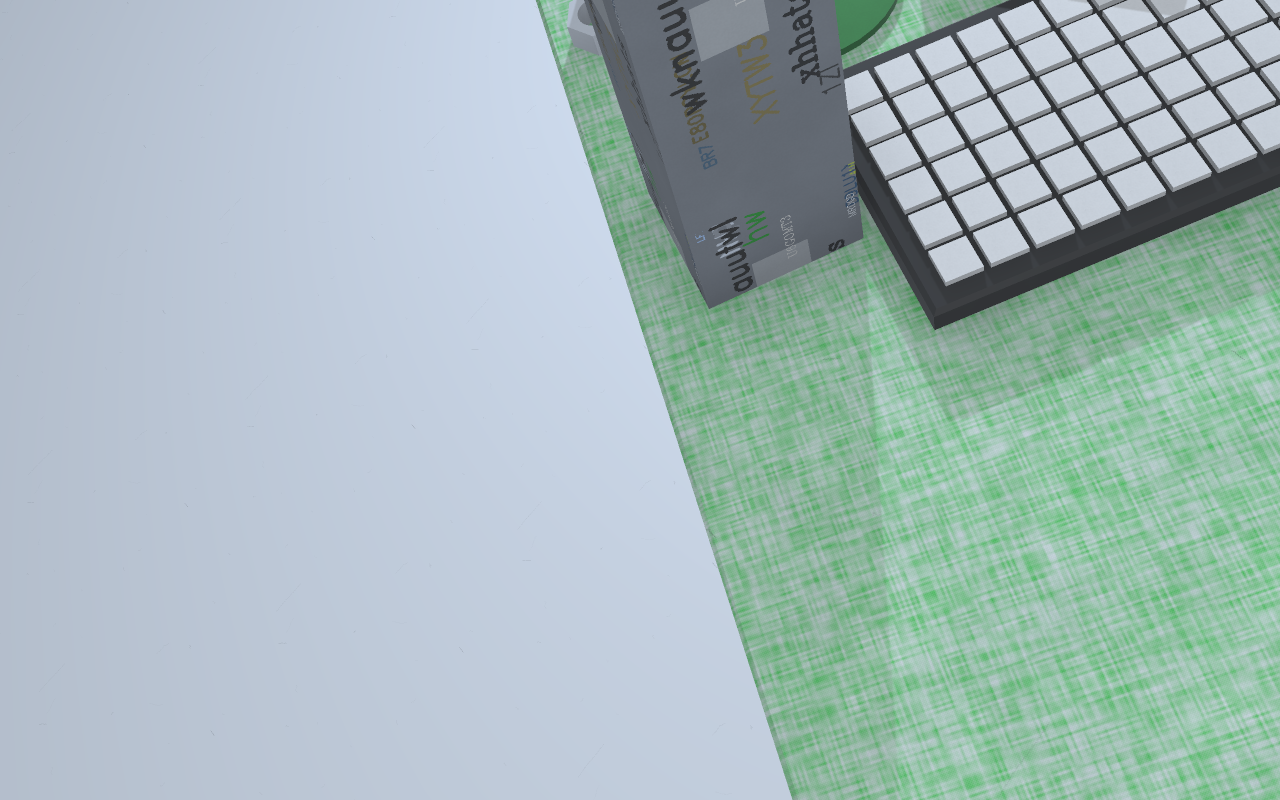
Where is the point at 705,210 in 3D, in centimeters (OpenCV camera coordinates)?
(2.4, -7.1, 54.2)

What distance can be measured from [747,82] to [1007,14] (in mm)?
180

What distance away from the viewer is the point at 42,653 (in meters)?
1.29

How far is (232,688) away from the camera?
1.24 meters

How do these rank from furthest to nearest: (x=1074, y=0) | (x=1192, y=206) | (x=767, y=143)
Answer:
(x=1074, y=0), (x=1192, y=206), (x=767, y=143)

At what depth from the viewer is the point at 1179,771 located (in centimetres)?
47.8

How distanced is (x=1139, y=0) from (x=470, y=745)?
2.613ft

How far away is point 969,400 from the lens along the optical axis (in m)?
0.56

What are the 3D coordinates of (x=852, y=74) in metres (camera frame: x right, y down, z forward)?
(0.091, -0.139, 0.622)

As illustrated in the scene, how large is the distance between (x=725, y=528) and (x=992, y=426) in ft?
0.35

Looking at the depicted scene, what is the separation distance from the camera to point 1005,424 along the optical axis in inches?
21.55

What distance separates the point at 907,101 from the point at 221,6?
4.015 ft

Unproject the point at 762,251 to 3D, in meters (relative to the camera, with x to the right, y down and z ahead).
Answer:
(0.049, -0.059, 0.578)

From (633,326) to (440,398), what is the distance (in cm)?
18.9

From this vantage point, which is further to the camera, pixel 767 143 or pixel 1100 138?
pixel 1100 138

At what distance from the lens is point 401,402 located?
133.6 centimetres

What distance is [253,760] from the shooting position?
1.20m

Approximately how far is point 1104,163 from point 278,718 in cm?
88.2

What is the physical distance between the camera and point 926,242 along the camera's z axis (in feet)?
1.88

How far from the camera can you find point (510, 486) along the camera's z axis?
4.174 feet

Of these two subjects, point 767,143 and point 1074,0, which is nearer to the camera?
point 767,143

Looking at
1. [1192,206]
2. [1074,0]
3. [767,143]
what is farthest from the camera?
[1074,0]
